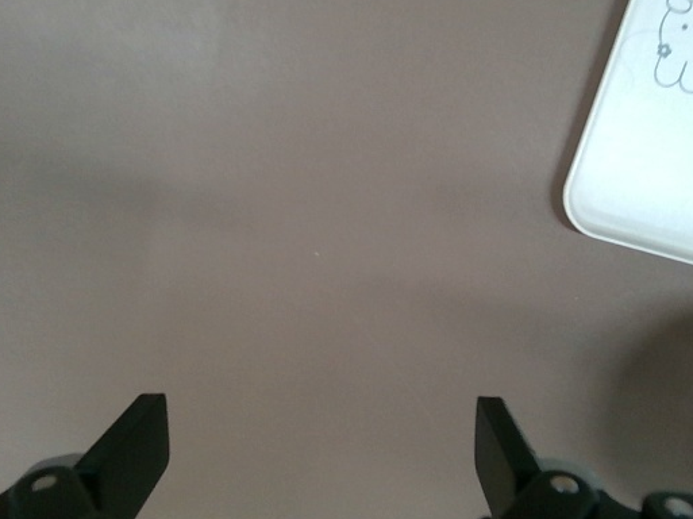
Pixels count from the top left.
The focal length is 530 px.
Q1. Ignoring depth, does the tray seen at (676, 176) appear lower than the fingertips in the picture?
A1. no

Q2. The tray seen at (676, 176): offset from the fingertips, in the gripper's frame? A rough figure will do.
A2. right: 10 in, up: 3 in, forward: 9 in

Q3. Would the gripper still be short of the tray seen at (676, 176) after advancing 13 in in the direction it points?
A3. no

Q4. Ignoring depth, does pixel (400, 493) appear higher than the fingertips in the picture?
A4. no

